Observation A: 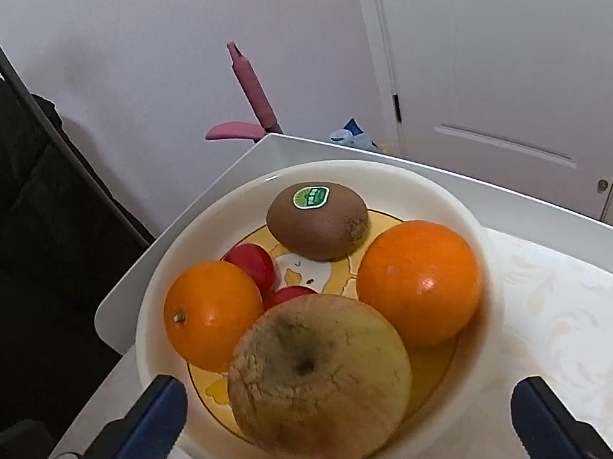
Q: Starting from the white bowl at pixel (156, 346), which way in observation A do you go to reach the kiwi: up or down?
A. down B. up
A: B.
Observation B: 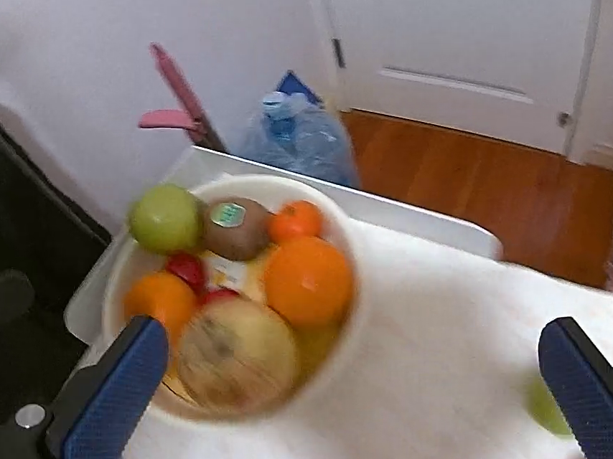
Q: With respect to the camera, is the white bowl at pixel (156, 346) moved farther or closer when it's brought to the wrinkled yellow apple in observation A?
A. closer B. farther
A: A.
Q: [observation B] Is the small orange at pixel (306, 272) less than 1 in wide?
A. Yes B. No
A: B.
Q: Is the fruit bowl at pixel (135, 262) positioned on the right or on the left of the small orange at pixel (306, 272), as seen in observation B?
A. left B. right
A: A.
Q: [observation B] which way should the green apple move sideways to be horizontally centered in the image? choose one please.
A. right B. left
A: A.
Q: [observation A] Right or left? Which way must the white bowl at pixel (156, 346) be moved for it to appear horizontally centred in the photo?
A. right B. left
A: A.
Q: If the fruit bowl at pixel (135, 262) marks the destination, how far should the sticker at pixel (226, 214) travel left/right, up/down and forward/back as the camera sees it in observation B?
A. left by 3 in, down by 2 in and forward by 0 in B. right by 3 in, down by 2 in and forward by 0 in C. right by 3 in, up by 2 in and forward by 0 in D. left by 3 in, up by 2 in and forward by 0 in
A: A.
